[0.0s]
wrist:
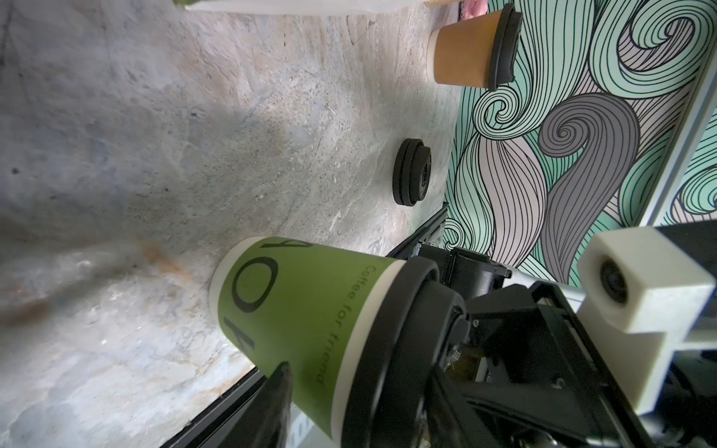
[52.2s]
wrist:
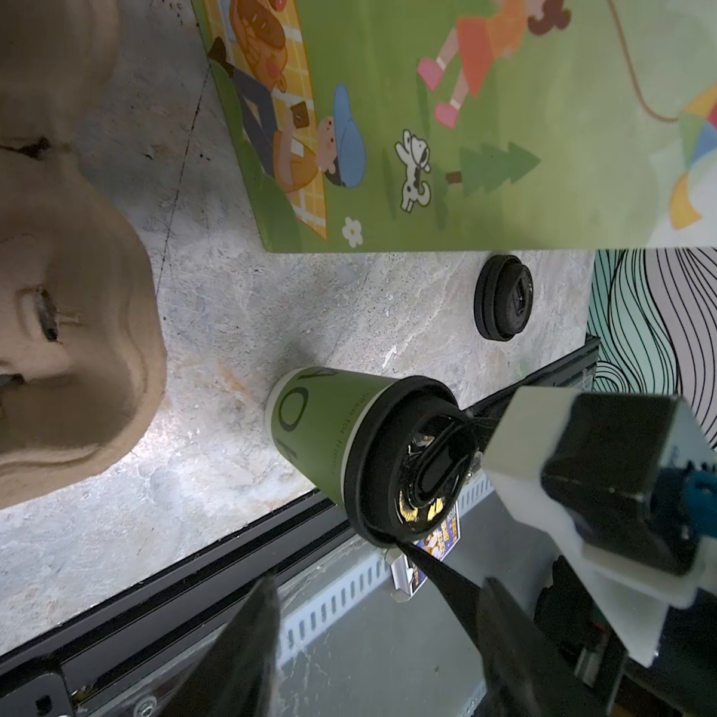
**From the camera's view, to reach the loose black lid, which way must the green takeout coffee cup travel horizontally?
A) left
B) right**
B

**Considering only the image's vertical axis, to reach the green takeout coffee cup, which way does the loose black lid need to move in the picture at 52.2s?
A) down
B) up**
A

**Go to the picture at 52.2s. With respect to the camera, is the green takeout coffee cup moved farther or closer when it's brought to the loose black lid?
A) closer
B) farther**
B

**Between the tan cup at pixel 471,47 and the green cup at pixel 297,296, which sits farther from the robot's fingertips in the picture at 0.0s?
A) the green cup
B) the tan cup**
B

